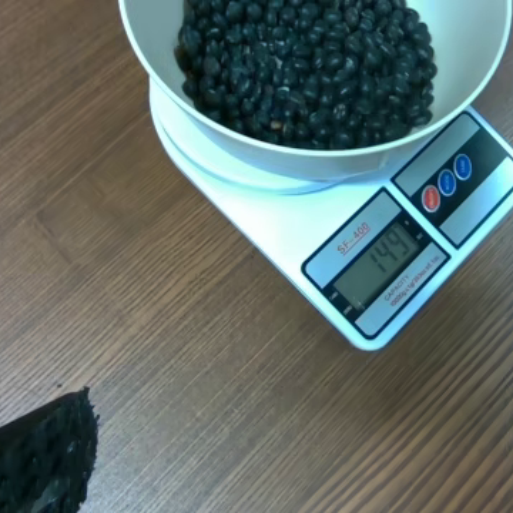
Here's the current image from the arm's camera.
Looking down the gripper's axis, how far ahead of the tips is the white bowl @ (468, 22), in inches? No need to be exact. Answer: 7 in.
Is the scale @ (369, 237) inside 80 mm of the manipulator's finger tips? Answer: Nope.
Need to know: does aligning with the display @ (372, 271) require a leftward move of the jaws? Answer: Nope.
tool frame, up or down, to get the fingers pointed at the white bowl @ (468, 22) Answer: Up.
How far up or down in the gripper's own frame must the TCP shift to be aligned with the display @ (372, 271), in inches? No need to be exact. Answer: Down: 2 in.
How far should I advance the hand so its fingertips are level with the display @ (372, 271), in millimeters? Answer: 154 mm.
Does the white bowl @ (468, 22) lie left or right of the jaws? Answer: Right.
